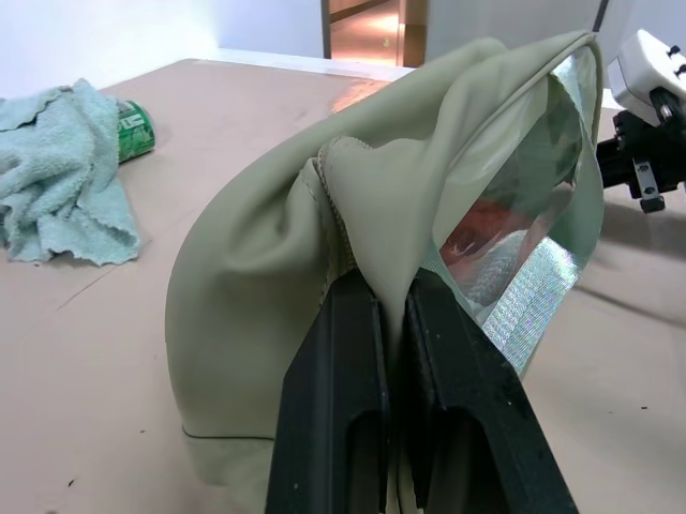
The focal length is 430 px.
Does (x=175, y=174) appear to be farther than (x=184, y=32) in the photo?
No

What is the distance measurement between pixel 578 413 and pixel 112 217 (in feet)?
1.13

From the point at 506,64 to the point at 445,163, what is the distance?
0.178 feet

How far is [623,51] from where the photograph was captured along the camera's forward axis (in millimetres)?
271

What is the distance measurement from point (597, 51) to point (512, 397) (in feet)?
0.52

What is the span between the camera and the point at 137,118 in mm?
437

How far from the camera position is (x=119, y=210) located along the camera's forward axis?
0.35 metres

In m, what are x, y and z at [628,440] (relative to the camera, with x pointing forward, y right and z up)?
(0.193, 0.131, -0.085)

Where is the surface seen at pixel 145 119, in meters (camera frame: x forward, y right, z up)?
(0.443, -0.208, 0.145)

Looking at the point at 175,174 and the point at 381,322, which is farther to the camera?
the point at 175,174

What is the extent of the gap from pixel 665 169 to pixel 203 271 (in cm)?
30.7

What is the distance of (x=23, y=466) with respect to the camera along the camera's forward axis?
7.69 inches

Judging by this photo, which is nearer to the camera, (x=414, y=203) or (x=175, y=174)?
(x=414, y=203)

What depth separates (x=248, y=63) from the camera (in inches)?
31.14

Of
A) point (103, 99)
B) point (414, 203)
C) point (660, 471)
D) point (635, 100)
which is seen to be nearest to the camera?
point (414, 203)

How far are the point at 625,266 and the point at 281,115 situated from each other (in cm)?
42.5

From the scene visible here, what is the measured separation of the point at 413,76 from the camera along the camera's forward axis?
124 mm

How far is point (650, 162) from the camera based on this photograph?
0.28 meters

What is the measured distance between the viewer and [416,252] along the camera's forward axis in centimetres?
7.9

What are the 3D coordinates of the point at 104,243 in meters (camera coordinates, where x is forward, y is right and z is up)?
(0.323, -0.183, 0.010)

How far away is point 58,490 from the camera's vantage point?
0.611 feet

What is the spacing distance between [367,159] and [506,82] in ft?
0.20

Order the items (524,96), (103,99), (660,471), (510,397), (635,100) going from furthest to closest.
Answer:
(103,99), (635,100), (660,471), (524,96), (510,397)
